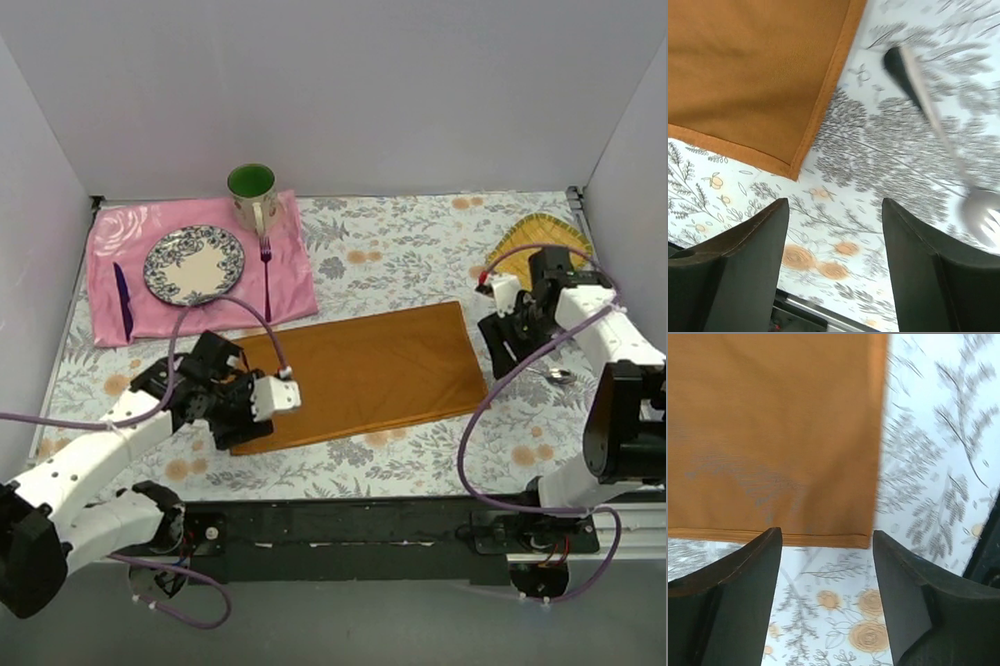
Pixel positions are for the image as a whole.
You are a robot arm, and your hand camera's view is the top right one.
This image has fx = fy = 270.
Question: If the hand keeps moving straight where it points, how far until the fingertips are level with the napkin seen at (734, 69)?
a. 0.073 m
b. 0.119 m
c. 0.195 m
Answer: a

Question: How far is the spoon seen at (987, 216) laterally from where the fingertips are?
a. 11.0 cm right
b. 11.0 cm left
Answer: a

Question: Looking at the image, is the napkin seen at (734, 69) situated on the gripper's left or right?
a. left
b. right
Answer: a

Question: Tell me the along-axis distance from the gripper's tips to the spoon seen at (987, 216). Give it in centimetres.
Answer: 1.8 cm

